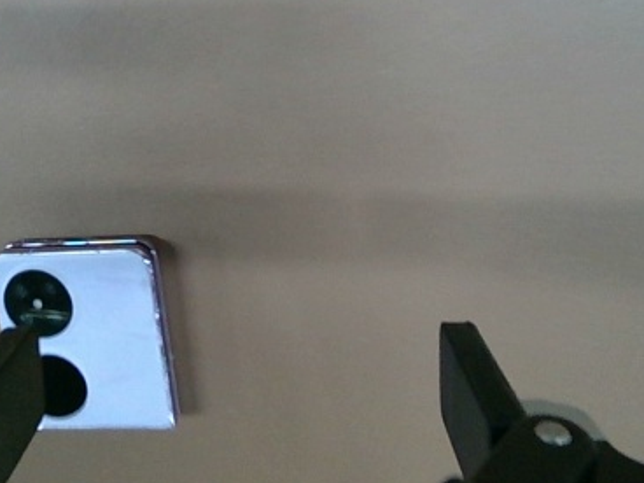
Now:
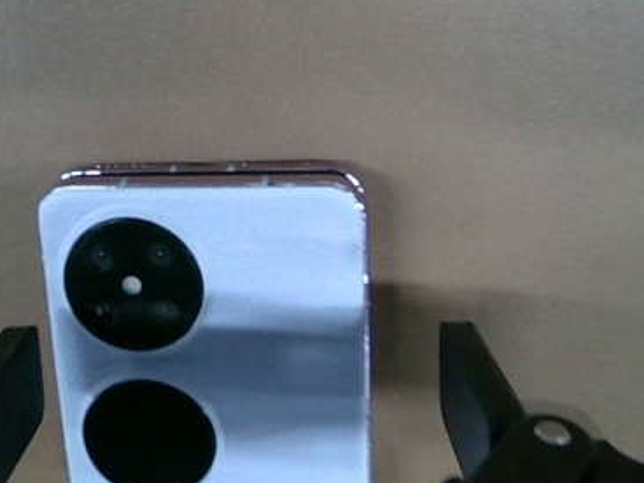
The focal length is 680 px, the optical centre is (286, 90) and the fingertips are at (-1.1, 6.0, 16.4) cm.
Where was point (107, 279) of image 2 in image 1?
[25, 301]
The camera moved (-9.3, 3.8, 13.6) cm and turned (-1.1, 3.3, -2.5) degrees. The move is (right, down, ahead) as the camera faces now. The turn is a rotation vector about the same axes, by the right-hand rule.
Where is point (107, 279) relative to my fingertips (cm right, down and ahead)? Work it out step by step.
Same point in image 1: (25, 301)
Lens distortion: small
Corrected for the turn = (25, 301) rotated by (1.1, -3.3, 2.5) degrees = (-28, 279)
Parallax in x = -28 - 107 = -135 px
Pixels from centre = -28 - 286 = -314 px
Depth = (focal length × move right - pixels from centre × move ahead) / parallax = (680 × (-9.3) - (-314) × 13.6) / (-135) = (-6324 - (-4270.4)) / (-135) = -2053.6 / (-135) = 15.2 cm
Right of the camera = (x - centre x) × depth / focal length = (107 - 286) × 15.2 / 680 = -4.0 cm
Down from the camera = (y - centre y) × depth / focal length = (279 - 90) × 15.2 / 680 = 4.2 cm
Offset = (right, down, depth) - fingertips = (-4.0, 4.2, 15.2) - (-1.1, 6.0, 16.4) = (-2.9, -1.8, -1.2) cm
Would the fingertips close on that exact spot? no
